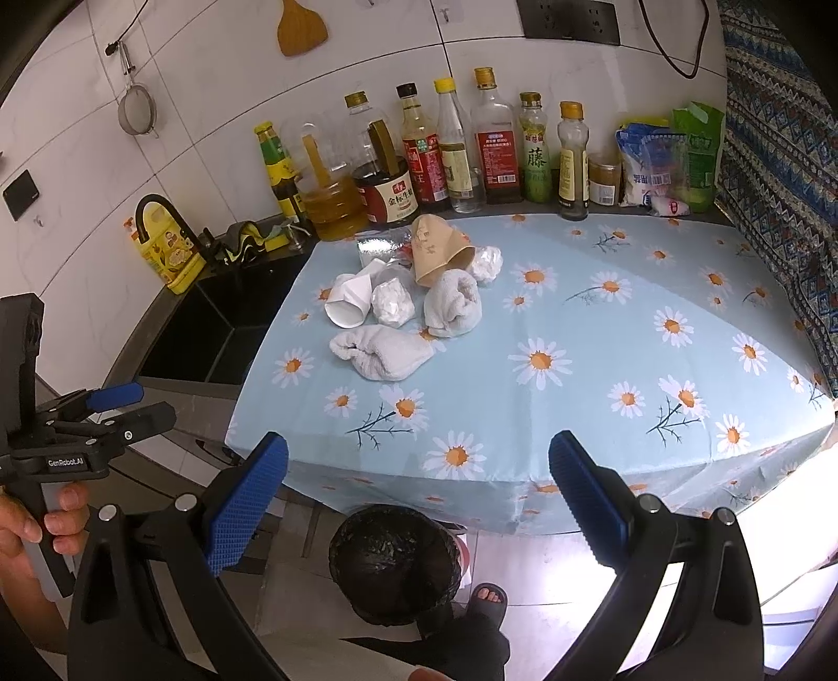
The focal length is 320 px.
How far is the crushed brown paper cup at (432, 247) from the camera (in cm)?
39.0
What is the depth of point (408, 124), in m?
0.444
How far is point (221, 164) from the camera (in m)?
0.572
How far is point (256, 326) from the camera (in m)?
0.799
